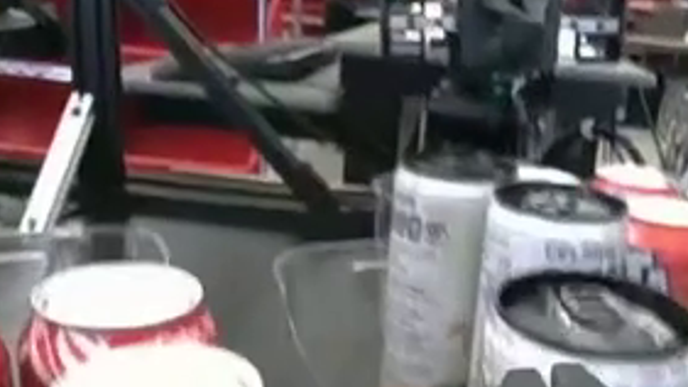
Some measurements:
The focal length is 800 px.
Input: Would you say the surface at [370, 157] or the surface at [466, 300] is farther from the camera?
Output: the surface at [370, 157]
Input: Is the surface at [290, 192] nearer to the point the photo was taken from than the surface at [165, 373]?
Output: nope
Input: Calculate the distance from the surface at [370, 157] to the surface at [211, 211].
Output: ~41.3 cm
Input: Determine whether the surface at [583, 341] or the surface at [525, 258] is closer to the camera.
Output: the surface at [583, 341]
